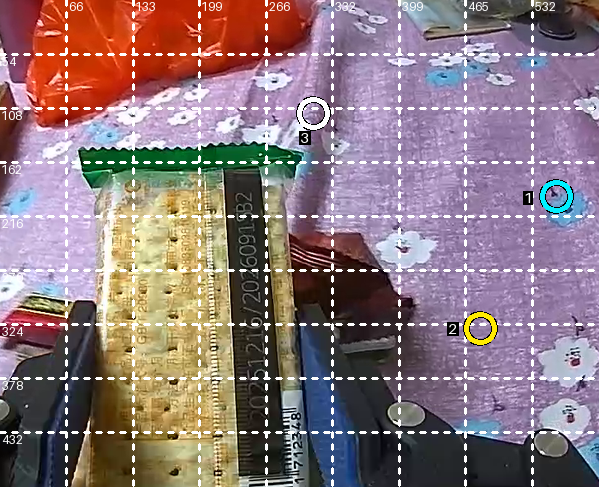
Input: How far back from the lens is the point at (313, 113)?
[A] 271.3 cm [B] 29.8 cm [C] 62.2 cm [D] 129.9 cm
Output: [B]
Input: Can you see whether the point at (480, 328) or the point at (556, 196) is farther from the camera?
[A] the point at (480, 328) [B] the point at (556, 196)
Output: [B]
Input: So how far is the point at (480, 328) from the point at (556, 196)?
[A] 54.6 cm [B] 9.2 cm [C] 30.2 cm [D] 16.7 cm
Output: [B]
